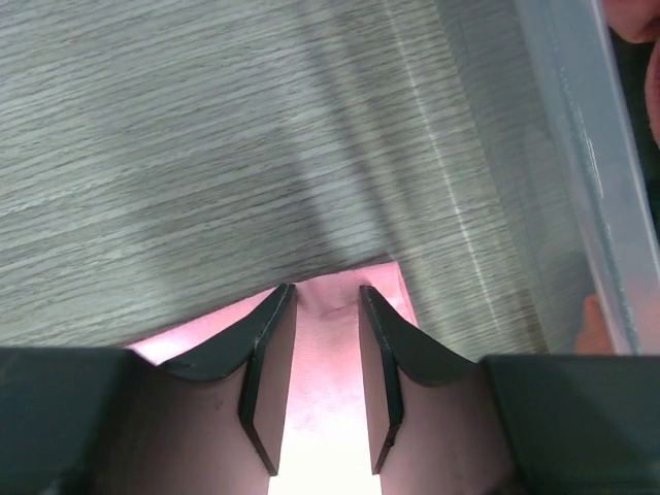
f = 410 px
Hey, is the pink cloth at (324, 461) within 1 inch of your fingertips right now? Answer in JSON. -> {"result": false}
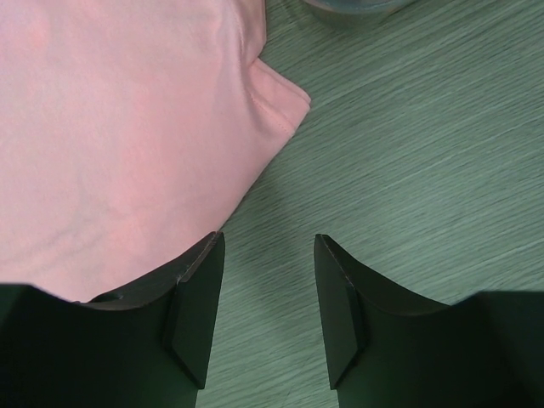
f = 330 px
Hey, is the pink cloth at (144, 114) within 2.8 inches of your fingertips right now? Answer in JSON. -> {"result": false}
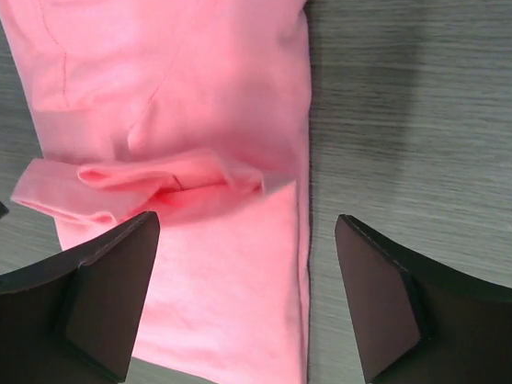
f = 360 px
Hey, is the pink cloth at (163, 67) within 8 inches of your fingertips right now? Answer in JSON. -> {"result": true}
